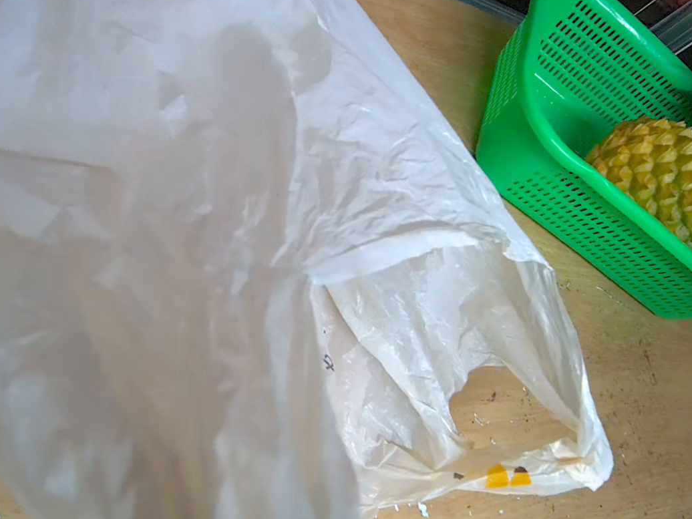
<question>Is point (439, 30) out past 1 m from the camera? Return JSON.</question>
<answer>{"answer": false}</answer>
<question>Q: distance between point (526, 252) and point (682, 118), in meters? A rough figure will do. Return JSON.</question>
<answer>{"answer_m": 0.46}</answer>
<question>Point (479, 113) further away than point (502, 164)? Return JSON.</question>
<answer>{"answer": true}</answer>
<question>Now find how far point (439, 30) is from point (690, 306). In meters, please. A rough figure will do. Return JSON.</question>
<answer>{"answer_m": 0.36}</answer>
